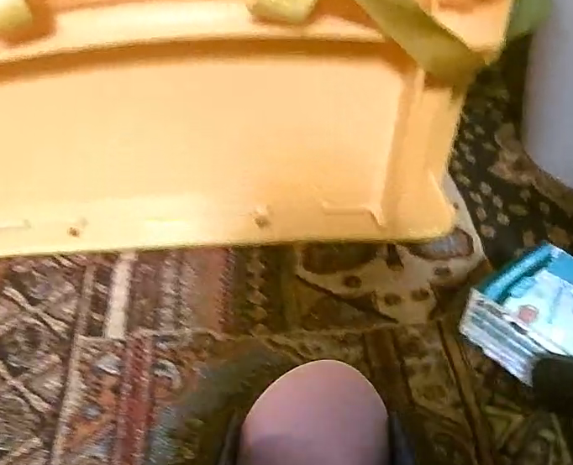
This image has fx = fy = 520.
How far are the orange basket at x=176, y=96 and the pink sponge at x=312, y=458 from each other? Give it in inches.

About 6 in, straight-line.

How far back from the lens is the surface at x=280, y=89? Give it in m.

The camera is 0.21 m from the surface at x=280, y=89.

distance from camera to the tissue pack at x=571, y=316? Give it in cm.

It's roughly 15 cm from the lens.

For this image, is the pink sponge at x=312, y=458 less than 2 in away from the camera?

no

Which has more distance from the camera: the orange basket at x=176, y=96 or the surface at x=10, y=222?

The surface at x=10, y=222, it's more distant.

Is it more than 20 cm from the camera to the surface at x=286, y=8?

no

